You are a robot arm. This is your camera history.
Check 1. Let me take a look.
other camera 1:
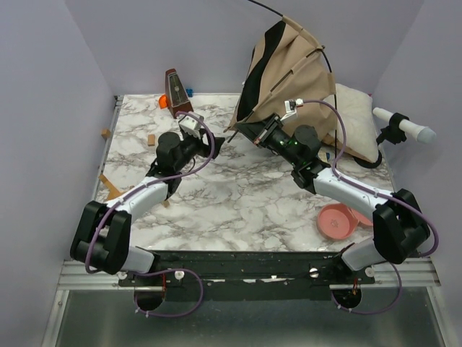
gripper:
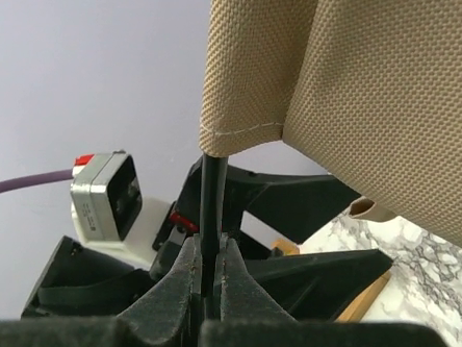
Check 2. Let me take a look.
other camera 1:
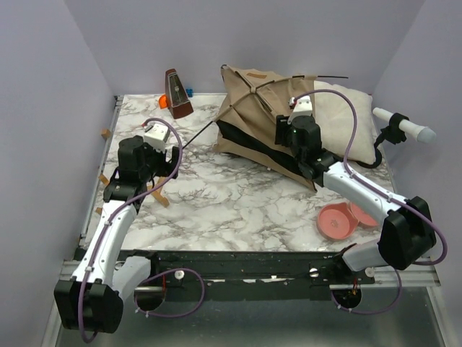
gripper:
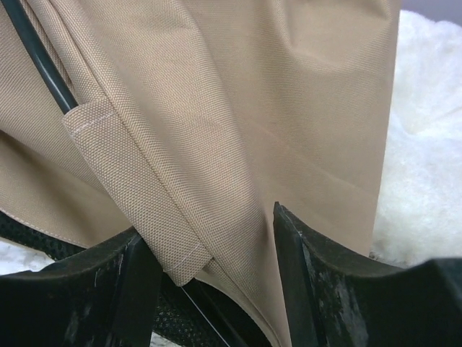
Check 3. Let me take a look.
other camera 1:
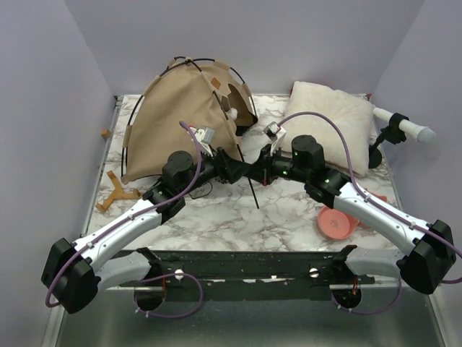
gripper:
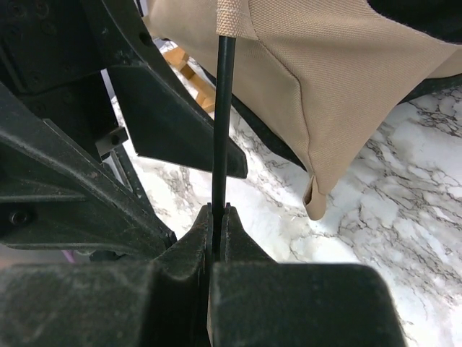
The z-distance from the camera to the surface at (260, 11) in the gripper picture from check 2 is 20.5 cm.
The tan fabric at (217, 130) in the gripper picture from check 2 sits 14.4 cm from the camera.
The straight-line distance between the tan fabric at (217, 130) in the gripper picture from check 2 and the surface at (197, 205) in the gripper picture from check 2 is 4.3 cm.
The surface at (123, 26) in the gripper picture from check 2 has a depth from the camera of 14.9 cm.
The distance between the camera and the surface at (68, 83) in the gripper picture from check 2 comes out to 11.1 cm.
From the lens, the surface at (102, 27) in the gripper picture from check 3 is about 13.6 cm away.
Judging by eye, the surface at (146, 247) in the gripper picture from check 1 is 24.9 cm from the camera.
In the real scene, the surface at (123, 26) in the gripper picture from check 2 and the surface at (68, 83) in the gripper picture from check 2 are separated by 5.7 cm, point to point.
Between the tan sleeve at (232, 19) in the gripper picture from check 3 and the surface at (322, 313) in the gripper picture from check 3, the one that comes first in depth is the surface at (322, 313) in the gripper picture from check 3.
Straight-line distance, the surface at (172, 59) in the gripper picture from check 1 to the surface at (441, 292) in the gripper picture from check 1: 52.2 cm.
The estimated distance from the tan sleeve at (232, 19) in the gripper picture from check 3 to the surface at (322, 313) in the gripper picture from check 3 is 9.1 cm.
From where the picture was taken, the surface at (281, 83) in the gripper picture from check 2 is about 20.5 cm away.
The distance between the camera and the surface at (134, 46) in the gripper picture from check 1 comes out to 67.3 cm.
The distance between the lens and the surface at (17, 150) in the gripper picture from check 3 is 9.7 cm.
